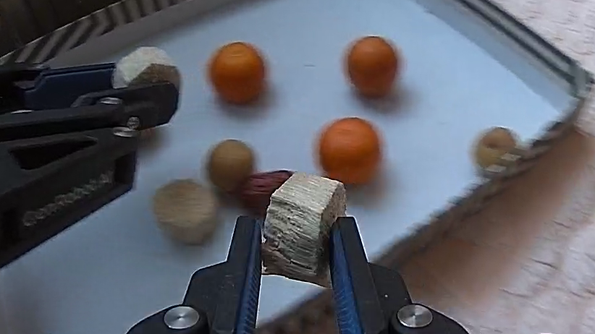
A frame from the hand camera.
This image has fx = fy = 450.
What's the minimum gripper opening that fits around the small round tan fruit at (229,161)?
about 2.4 cm
